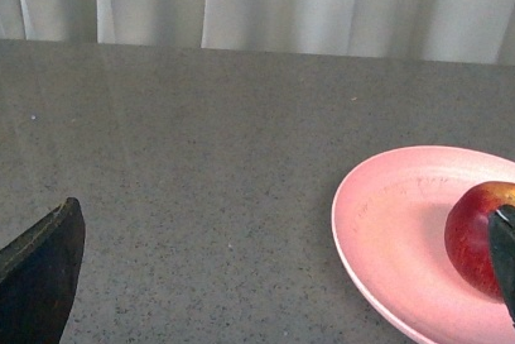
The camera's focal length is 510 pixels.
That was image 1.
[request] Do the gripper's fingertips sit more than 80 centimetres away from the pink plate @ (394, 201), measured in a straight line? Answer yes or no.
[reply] No
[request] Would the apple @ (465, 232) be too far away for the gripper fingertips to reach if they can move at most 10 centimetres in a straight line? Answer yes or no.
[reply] Yes
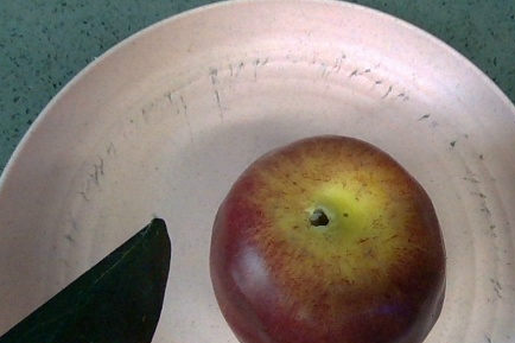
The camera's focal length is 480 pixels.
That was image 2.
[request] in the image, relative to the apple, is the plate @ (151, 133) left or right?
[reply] Left
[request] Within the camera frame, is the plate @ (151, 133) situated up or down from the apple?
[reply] Up
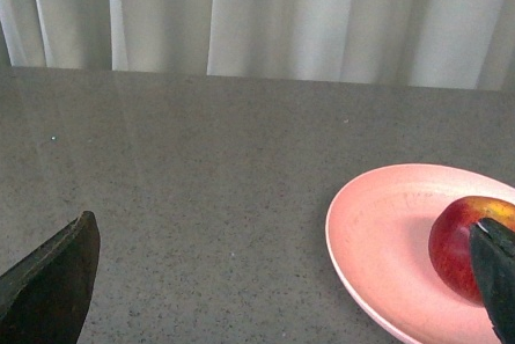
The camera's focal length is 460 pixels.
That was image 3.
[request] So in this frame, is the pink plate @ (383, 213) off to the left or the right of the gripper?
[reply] Right
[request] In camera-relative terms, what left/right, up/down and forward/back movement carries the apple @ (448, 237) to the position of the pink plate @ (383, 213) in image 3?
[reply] Left 2.1 centimetres, up 0.3 centimetres and forward 9.7 centimetres
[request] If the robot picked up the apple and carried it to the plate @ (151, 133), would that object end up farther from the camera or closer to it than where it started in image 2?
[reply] Farther
